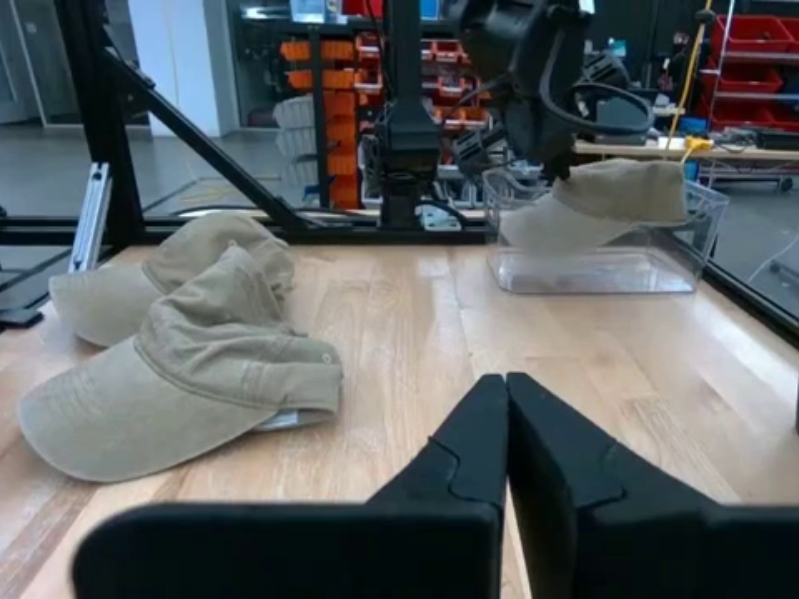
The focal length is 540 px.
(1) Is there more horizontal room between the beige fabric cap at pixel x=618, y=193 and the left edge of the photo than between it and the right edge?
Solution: yes
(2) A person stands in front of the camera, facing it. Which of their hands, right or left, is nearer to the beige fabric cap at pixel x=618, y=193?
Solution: left
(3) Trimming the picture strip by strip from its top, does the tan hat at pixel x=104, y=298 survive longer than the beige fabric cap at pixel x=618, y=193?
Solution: yes
